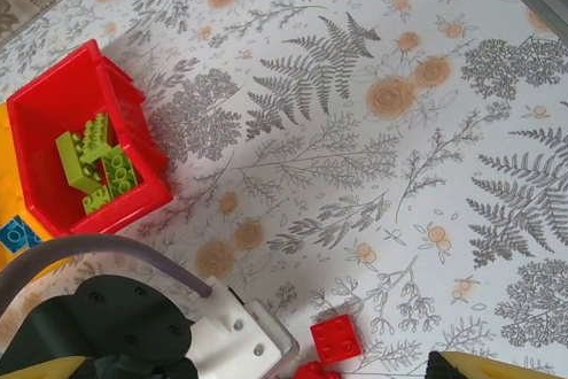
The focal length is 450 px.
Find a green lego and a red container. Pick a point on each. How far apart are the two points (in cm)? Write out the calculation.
Green lego: pixel (83, 176), depth ≈ 46.1 cm
Red container: pixel (85, 86), depth ≈ 48.2 cm
Offset across the image ≈ 9.8 cm
Depth offset = 48.2 − 46.1 = 2.1 cm
Straight-line distance = √(offset across the image² + depth offset²) = √(9.8² + 2.1²) = 10.0 cm
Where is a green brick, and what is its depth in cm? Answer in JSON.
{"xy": [95, 146], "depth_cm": 46.5}
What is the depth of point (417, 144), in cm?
37.7
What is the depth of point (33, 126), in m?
0.472
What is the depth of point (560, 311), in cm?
30.7
